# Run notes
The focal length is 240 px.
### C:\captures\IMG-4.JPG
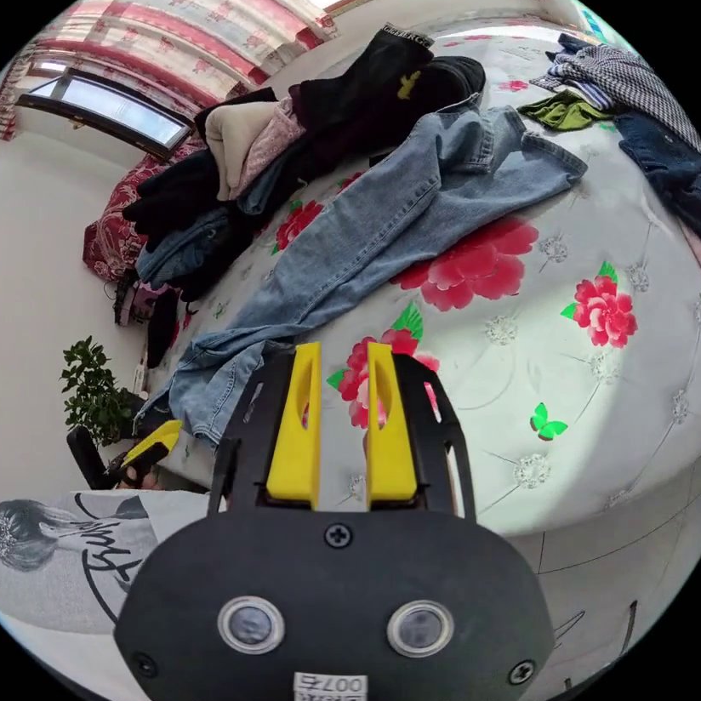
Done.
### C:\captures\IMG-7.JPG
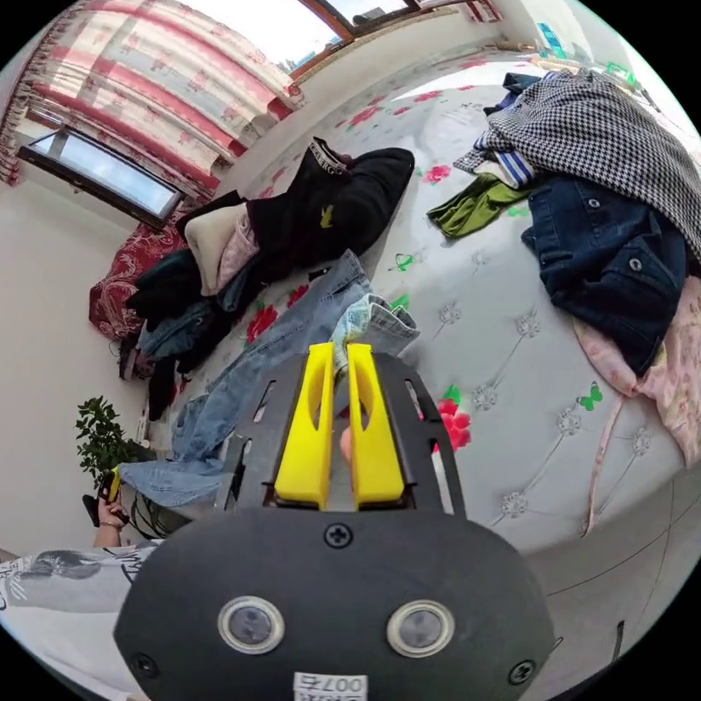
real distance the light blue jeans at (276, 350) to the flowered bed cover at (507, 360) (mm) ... 500
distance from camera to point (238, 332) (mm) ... 773
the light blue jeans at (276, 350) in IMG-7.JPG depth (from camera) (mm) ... 585
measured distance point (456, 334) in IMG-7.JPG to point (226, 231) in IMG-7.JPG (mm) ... 740
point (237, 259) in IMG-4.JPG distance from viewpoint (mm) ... 652
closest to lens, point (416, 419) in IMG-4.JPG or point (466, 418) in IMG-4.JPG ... point (416, 419) in IMG-4.JPG
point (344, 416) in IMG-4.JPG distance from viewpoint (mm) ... 311
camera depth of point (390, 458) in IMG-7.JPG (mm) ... 68
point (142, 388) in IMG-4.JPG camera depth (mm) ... 1000
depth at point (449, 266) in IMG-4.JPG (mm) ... 280
